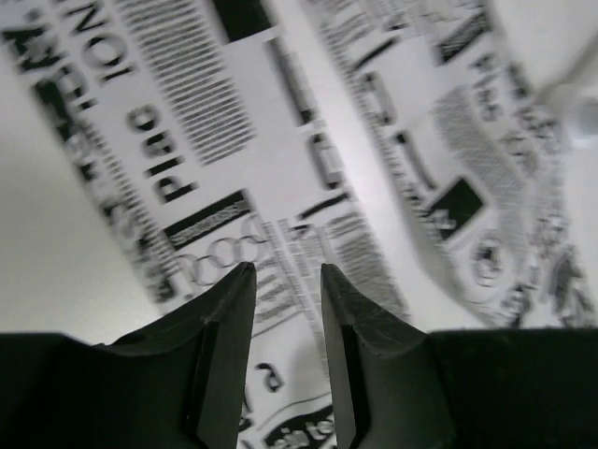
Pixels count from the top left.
### I'm trying to figure out if the printed cloth at (280, 139) or the surface at (300, 401) is closer to the camera. Which?
the printed cloth at (280, 139)

### Which object has the greater depth, the surface at (215, 275) or the surface at (389, 250)?
the surface at (389, 250)

### Estimate, in the real 3D scene, the distance from the printed cloth at (280, 139) to the surface at (300, 401).
about 19.6 cm

### Depth reading at the surface at (106, 15)?
about 17.8 cm

### Estimate how far the surface at (583, 110) lies from the surface at (389, 250) in the physical scene.
about 20.5 cm

### Could you estimate how far the surface at (583, 110) is from the camera?
about 30.2 cm

### What's the as-the-crow-flies distance from the surface at (215, 275) to the surface at (113, 300)?
about 5.9 cm

